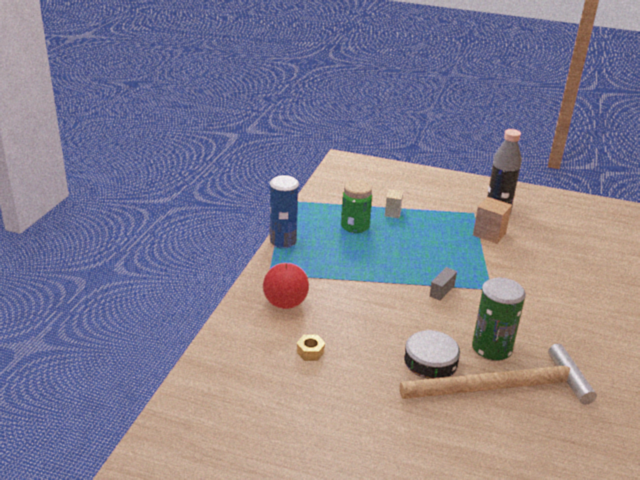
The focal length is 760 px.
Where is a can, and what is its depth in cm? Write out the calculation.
Position in the image: (431, 355)
Endpoints: (404, 355), (459, 355)
Span in pixels = 459 − 404 = 55 px
Actual span ≈ 8.4 cm
Depth = focal length × actual span / span in pixels = 760 × 8.4 / 55 = 116.1 cm
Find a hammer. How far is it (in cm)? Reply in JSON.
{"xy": [508, 380], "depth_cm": 114.3}
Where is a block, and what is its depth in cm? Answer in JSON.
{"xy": [443, 284], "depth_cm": 132.7}
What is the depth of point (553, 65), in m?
4.619
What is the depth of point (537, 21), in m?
5.426
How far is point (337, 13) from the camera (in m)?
5.379
